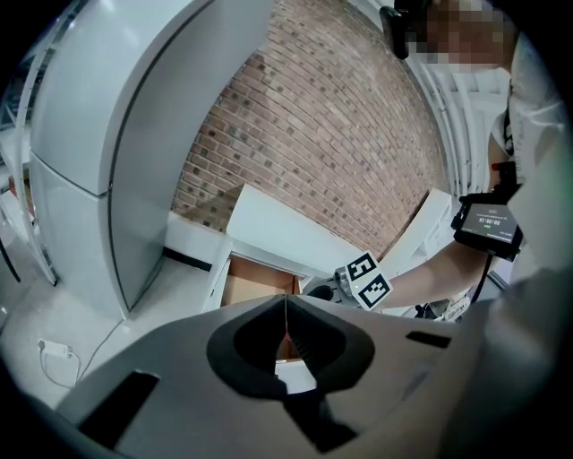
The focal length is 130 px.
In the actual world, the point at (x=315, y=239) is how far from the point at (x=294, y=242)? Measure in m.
It's about 0.224 m.
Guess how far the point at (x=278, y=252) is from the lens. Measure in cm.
Roughly 33.9 cm from the viewpoint.
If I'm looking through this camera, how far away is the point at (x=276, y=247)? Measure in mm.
The camera is 350 mm from the point at (x=276, y=247).
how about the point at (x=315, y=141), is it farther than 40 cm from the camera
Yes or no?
yes
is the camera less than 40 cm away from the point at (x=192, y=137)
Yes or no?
no
